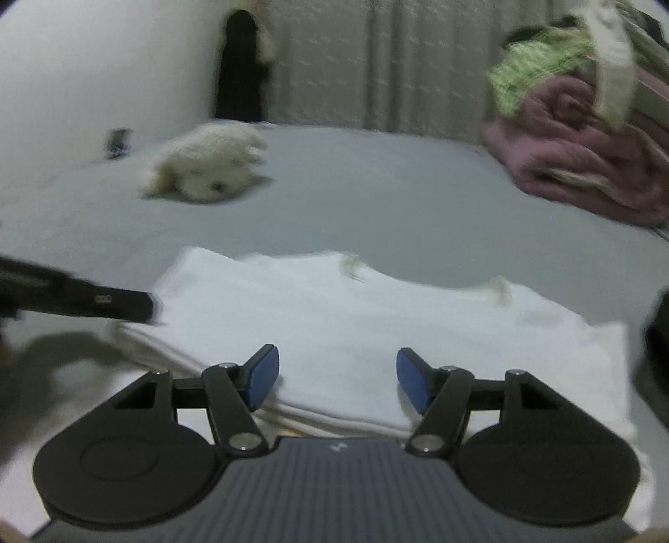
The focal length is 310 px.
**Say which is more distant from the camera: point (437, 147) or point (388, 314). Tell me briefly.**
In this photo, of point (437, 147) and point (388, 314), the more distant one is point (437, 147).

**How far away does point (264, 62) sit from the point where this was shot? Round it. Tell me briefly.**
Point (264, 62) appears at a camera distance of 192 centimetres.

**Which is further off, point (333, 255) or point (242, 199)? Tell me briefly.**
Given point (333, 255) and point (242, 199), the farther one from the lens is point (242, 199).

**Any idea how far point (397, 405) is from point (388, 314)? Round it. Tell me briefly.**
The straight-line distance between point (397, 405) and point (388, 314) is 9 centimetres.

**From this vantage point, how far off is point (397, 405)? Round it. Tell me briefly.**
The depth of point (397, 405) is 13 centimetres.

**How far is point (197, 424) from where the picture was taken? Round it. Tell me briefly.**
The z-distance from the camera to point (197, 424) is 13 centimetres.

